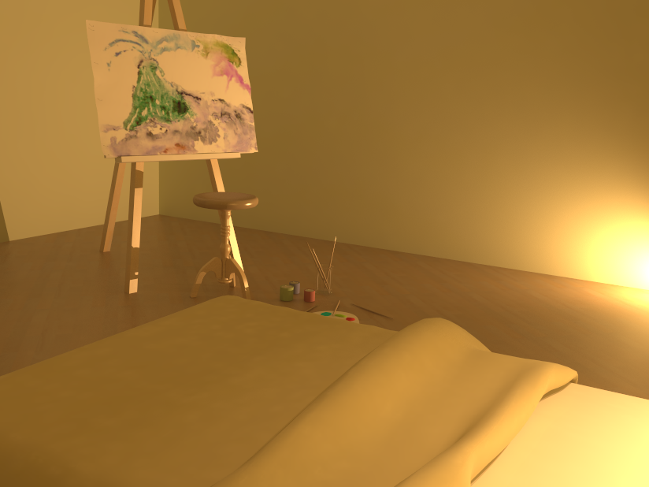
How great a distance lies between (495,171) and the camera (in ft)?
15.4

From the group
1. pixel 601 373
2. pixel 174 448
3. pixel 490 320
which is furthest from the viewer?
pixel 490 320

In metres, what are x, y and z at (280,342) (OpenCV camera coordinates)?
(-0.12, 0.27, 1.96)

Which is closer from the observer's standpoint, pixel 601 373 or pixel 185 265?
pixel 601 373

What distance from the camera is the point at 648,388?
9.22 feet

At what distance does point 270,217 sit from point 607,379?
10.8 ft

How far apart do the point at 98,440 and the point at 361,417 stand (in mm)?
522

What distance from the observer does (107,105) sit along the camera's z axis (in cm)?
369

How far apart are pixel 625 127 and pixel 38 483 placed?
3972 millimetres

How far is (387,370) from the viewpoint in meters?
1.63

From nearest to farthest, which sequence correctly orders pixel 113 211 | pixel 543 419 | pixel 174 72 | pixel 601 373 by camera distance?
pixel 543 419, pixel 601 373, pixel 174 72, pixel 113 211

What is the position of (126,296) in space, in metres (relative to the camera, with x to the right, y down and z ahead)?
(-1.06, 0.28, 3.78)

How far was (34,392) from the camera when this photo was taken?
1.58m

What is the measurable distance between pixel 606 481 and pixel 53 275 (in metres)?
3.50

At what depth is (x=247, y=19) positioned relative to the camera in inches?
216

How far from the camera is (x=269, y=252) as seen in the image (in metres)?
4.95

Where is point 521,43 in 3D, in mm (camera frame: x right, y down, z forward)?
(1280, -1296, 4476)

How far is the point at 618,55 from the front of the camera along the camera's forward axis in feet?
13.8

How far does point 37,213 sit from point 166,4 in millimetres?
2075

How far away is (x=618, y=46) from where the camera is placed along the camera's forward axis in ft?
13.8

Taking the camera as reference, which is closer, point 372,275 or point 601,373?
point 601,373

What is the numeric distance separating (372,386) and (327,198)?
390 cm

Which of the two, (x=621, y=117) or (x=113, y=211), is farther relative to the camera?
(x=113, y=211)
